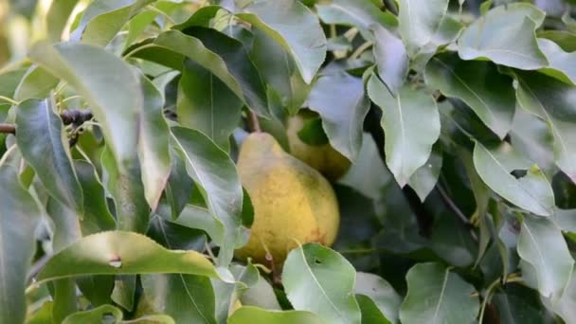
breadth of the pear at [283, 201]: 0.073 m
real distance the green leaf at [122, 258] to the pear at [283, 201]: 0.176 m
